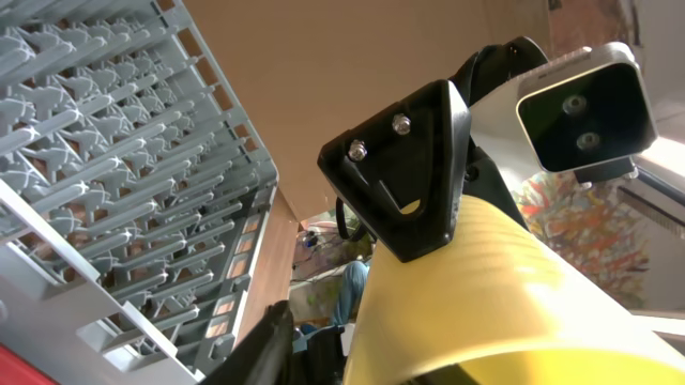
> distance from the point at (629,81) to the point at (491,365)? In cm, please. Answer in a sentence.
Between the point at (629,81) and the point at (491,365), the distance is 12.2 cm.
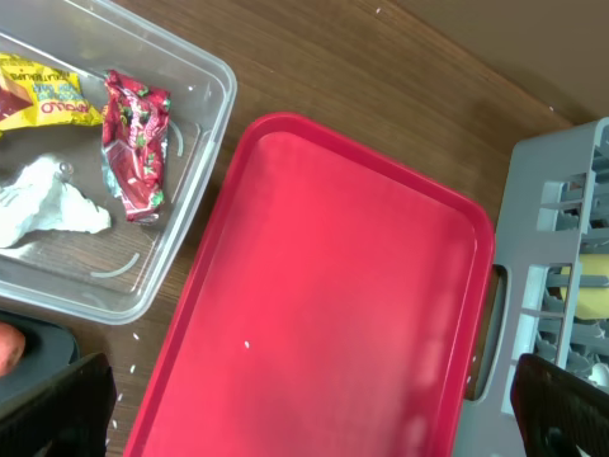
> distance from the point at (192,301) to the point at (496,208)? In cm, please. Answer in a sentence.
Between the point at (192,301) and the point at (496,208), the distance is 36.0 cm.
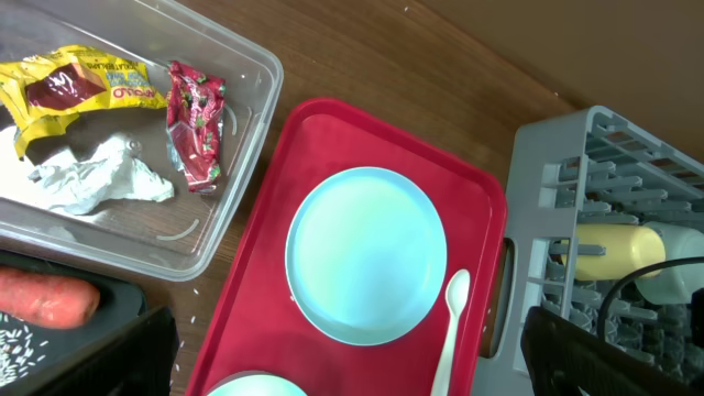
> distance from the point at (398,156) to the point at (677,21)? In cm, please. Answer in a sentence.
Between the point at (398,156) and the point at (677,21), the distance is 33.0 cm.
